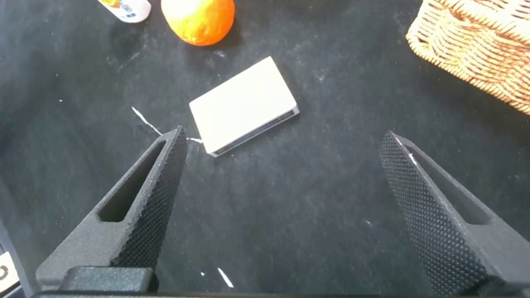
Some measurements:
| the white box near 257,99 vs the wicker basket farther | white box |
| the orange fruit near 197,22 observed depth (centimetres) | 26.6 |
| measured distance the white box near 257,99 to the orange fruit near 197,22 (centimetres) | 9.8 |
